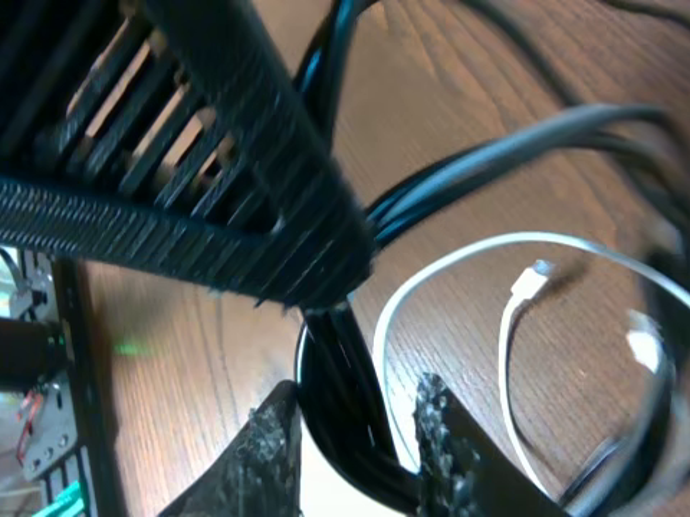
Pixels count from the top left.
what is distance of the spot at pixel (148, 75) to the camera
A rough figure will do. 59 mm.
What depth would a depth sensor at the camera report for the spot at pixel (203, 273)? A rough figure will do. It's roughly 68 mm from the lens.
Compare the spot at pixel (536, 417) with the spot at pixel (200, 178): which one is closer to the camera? The spot at pixel (200, 178) is nearer.
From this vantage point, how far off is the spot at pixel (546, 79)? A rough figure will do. It's 295 mm away.
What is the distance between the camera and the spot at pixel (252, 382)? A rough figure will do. Close to 337 mm.
